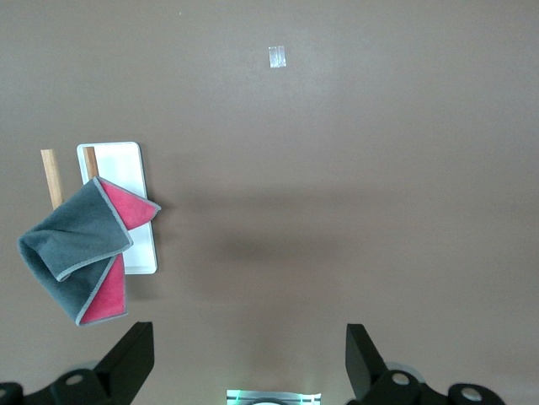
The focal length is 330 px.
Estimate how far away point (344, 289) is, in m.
0.609
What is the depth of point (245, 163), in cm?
55.7
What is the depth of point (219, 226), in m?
0.587
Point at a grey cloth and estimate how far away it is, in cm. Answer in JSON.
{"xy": [70, 251], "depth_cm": 42.4}
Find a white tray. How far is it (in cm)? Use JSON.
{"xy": [119, 158], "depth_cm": 55.7}
